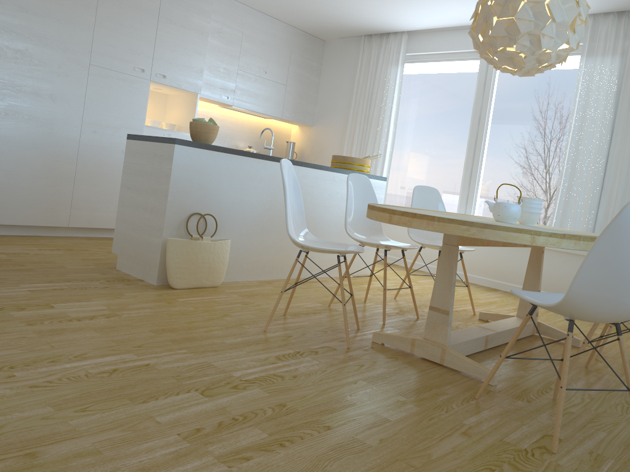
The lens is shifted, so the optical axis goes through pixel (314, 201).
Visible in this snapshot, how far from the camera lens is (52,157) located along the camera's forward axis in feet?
15.3

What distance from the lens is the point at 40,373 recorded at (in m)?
1.89

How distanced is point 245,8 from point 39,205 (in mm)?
3167

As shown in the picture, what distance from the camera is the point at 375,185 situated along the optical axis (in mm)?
5122

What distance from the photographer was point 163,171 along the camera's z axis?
11.5 ft

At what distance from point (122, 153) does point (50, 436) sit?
3944mm

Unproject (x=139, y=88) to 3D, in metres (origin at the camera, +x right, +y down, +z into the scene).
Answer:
(-1.66, -1.08, 5.17)

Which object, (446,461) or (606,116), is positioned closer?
(446,461)

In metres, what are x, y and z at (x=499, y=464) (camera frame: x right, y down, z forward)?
(0.58, 0.82, 1.70)

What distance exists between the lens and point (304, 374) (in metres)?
2.25

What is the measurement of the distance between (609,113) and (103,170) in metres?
4.60

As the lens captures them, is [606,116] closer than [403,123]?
Yes

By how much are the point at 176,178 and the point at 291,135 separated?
4194 millimetres

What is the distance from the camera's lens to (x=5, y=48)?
4.28m

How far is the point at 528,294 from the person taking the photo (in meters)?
2.21

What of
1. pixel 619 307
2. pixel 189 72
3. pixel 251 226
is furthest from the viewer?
pixel 189 72

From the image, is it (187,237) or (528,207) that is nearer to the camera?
(528,207)

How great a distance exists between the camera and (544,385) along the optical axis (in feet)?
8.44

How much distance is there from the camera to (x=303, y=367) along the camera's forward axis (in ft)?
7.65

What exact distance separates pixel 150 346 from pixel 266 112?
468 centimetres

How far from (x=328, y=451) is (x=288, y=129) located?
617cm

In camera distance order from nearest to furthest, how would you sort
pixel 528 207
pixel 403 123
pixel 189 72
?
1. pixel 528 207
2. pixel 189 72
3. pixel 403 123

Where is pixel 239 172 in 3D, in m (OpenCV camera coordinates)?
(-0.54, -0.21, 3.87)
